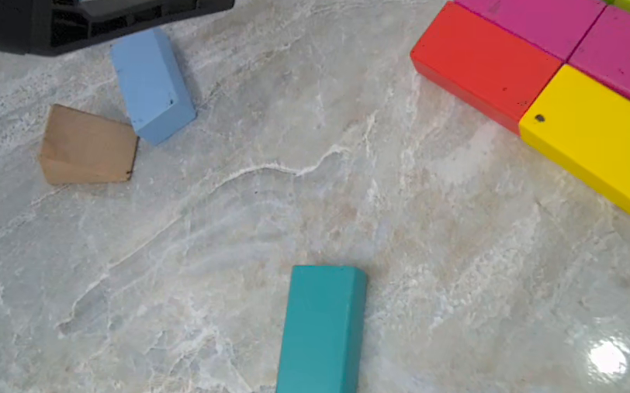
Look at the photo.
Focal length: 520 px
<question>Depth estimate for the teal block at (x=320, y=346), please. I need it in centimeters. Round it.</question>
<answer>That's 21cm.</answer>
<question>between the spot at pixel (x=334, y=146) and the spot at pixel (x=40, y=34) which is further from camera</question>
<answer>The spot at pixel (x=334, y=146).</answer>
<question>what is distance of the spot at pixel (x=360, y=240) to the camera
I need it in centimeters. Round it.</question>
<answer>About 23cm from the camera.</answer>
